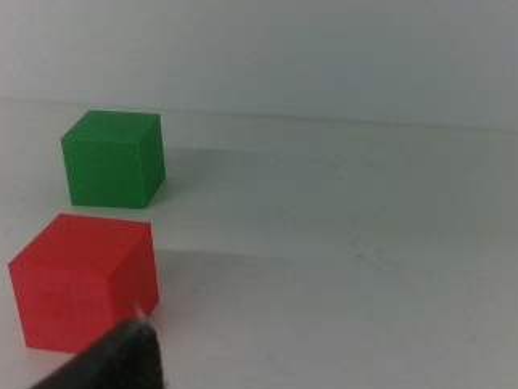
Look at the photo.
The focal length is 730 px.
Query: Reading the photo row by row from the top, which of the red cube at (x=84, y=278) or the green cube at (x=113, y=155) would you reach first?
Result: The green cube.
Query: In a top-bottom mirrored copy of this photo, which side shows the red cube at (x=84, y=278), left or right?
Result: Left.
